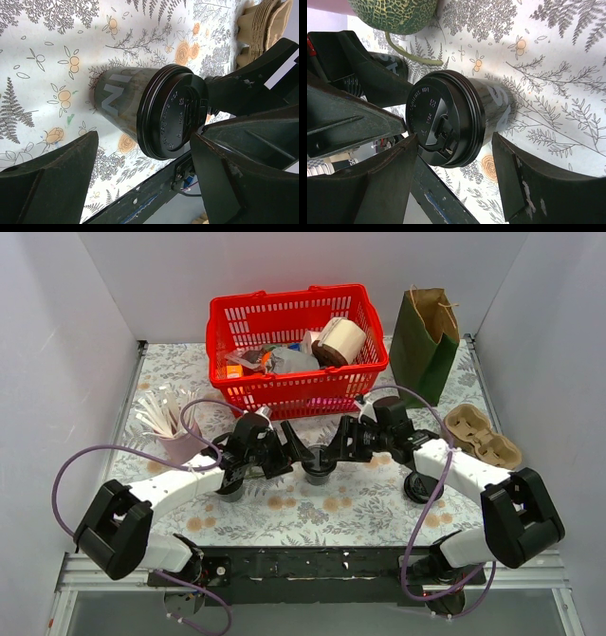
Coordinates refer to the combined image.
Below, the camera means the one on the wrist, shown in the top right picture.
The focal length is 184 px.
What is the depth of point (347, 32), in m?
0.210
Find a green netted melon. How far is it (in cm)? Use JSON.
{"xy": [391, 14], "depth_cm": 21.1}
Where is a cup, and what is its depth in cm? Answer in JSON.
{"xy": [447, 123], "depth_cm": 14.7}
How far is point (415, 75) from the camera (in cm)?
35.2
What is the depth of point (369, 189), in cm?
6.8
